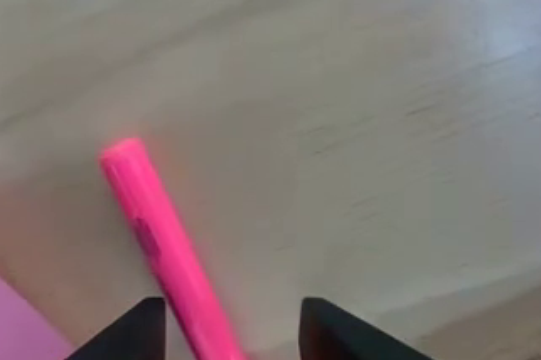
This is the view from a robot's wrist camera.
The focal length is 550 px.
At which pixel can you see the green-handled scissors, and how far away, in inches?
I don't see any green-handled scissors in this image.
